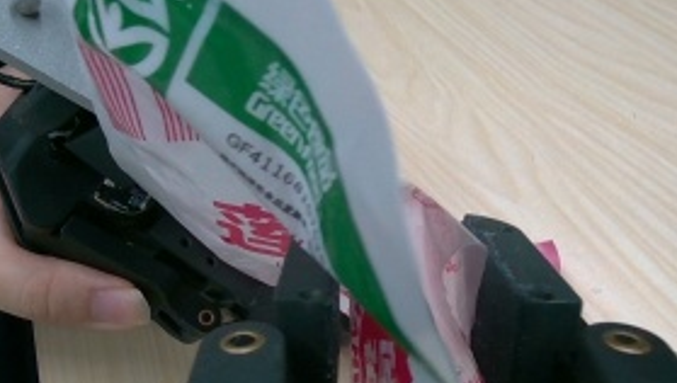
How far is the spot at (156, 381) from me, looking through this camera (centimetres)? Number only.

22.3

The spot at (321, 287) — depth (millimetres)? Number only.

79

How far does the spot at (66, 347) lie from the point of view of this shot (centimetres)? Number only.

23.9

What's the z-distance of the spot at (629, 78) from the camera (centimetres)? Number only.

31.3

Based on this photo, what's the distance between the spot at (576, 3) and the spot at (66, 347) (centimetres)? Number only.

37.9

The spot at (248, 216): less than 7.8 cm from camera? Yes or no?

no

